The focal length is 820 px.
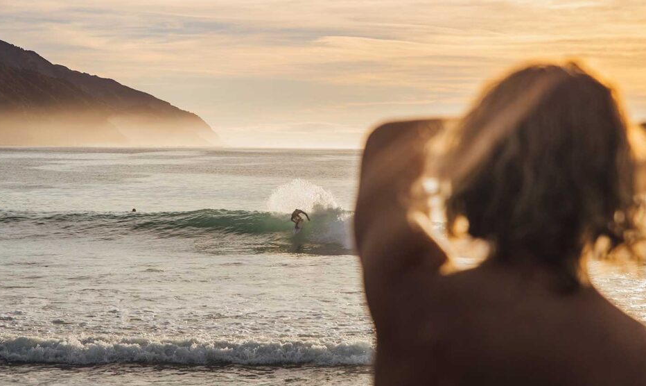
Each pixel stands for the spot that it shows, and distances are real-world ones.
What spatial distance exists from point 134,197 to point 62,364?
30.2 metres

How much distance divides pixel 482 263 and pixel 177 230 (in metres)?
24.9

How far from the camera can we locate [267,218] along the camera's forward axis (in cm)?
2769

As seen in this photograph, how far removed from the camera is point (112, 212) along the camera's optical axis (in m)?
29.7

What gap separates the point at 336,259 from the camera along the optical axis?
18.2 m

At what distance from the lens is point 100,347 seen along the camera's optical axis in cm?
903

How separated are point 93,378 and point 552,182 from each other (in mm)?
7810

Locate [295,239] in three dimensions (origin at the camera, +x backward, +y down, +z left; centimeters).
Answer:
(-2318, 131, 78)

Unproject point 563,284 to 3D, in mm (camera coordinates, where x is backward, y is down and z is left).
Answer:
(-1121, 125, -330)

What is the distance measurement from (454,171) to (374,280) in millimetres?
207

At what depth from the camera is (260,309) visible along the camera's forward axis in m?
11.3

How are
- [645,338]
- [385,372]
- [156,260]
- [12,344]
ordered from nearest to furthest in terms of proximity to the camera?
[645,338], [385,372], [12,344], [156,260]

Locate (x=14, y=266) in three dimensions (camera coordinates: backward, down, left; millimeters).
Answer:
(-15660, 1411, 5958)

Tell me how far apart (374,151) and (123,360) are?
8.02 meters

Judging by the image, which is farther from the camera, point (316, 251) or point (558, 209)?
point (316, 251)

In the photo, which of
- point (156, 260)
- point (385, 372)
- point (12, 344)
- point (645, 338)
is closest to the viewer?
point (645, 338)

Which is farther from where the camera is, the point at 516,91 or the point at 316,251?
the point at 316,251

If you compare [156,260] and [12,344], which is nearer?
[12,344]

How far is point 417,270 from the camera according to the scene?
1198 millimetres

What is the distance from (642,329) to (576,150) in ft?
0.82

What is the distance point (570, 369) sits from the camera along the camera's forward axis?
1085mm

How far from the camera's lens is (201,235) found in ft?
80.4

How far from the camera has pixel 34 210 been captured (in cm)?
3011
